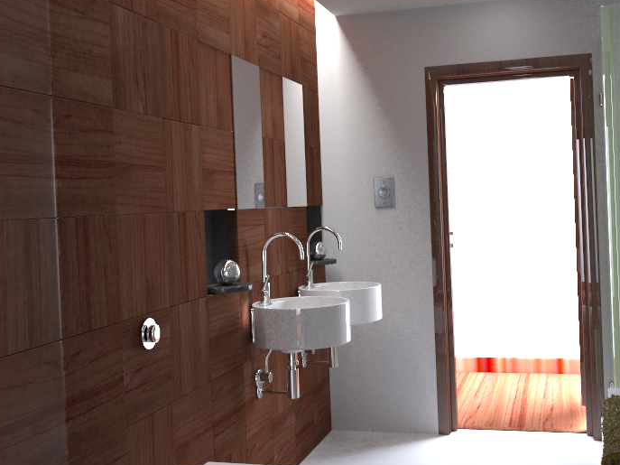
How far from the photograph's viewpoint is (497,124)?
177cm

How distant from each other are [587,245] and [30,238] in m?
1.32

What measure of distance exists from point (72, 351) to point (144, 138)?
59cm

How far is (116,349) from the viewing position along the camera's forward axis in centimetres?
208

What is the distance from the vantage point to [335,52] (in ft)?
6.14

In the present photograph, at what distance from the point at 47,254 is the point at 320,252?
2.34 feet

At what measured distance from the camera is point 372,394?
6.17ft

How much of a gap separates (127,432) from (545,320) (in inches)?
42.6

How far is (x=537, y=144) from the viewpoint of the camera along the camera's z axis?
1744mm

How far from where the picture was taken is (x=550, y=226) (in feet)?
5.72

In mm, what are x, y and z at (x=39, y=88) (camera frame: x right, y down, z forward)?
(-686, -364, 2047)

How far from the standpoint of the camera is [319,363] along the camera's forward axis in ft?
6.29

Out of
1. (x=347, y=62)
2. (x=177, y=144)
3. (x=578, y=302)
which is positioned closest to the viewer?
(x=578, y=302)

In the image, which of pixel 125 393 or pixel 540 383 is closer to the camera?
pixel 540 383

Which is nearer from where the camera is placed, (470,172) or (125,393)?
(470,172)

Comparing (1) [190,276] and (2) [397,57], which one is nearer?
(2) [397,57]

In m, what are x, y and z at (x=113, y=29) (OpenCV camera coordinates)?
(-0.50, -0.52, 2.04)

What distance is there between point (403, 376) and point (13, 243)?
0.98 meters

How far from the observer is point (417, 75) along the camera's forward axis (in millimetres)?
1815

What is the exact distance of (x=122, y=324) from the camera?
6.78 ft

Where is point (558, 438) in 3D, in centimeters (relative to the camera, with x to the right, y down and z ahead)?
(55, 45, 176)

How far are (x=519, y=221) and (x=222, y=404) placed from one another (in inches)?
33.3

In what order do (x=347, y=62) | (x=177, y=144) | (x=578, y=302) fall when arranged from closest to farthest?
(x=578, y=302) < (x=347, y=62) < (x=177, y=144)
